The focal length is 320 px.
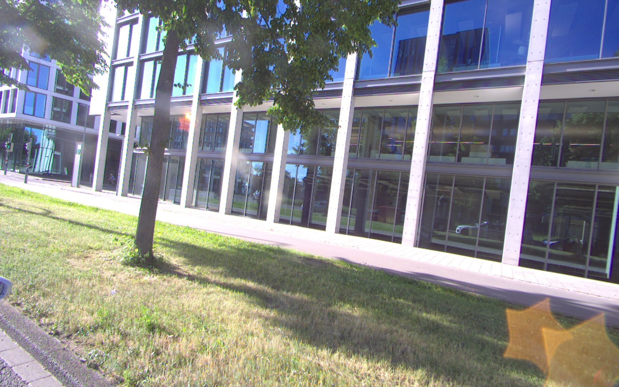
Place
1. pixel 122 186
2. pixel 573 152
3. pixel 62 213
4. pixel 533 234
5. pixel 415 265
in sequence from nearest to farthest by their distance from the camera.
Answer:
1. pixel 415 265
2. pixel 62 213
3. pixel 533 234
4. pixel 573 152
5. pixel 122 186

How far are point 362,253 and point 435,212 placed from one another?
619cm

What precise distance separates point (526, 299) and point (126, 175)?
89.1ft

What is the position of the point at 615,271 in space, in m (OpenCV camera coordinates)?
(12.23, 2.68, 12.78)

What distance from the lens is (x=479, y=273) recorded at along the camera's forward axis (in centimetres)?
945

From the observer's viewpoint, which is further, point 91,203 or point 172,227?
point 91,203

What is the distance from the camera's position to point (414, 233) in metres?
13.5

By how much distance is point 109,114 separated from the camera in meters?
27.6

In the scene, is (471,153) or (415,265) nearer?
(415,265)

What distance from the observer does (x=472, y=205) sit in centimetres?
1424

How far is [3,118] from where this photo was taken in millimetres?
40313

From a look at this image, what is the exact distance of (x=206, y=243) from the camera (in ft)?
27.8

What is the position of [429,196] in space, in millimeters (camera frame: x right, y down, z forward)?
(6188, -284, 16653)

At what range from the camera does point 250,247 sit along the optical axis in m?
9.16

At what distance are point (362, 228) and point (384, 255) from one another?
7.84 m

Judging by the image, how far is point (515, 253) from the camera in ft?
38.1

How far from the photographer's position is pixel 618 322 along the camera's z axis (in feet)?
19.9

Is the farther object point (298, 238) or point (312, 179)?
point (312, 179)

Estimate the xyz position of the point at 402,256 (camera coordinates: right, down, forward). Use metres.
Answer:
(3.08, 1.77, 10.73)

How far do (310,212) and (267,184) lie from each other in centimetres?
522

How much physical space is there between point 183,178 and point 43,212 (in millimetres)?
11485

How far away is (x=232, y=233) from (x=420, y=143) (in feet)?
28.1

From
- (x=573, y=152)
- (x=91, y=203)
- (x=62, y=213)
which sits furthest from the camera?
(x=573, y=152)
